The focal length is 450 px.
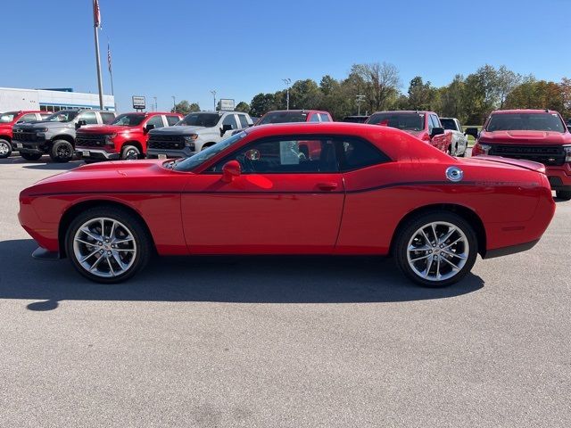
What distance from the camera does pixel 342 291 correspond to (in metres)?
4.27

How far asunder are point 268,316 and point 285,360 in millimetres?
710

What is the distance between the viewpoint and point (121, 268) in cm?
436

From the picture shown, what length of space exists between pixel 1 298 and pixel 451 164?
4.33 meters

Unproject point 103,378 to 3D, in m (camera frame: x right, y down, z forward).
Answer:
(-1.15, 1.04, 2.84)

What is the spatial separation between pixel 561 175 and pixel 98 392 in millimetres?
9140

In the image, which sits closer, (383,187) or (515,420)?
(515,420)

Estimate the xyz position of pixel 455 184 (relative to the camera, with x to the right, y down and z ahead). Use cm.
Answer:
(159, -28, 419)

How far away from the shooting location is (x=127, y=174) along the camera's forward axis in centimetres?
446

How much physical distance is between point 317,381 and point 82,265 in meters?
2.69

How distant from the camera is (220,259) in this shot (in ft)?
16.9

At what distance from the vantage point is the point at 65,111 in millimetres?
16953

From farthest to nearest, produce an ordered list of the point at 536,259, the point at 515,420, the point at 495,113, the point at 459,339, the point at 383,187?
the point at 495,113 → the point at 536,259 → the point at 383,187 → the point at 459,339 → the point at 515,420

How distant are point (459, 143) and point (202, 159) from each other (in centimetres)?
1471

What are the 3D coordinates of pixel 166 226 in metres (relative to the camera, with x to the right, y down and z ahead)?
(-1.12, 0.11, 4.23)

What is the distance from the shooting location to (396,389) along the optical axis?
275 cm

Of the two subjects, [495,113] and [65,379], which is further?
[495,113]

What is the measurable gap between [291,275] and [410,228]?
1.30 m

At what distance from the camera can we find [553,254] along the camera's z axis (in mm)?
5488

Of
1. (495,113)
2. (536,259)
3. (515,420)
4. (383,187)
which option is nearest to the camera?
(515,420)

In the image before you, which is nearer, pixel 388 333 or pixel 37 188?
pixel 388 333

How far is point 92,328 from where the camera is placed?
137 inches

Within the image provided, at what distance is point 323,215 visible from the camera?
4.15 meters
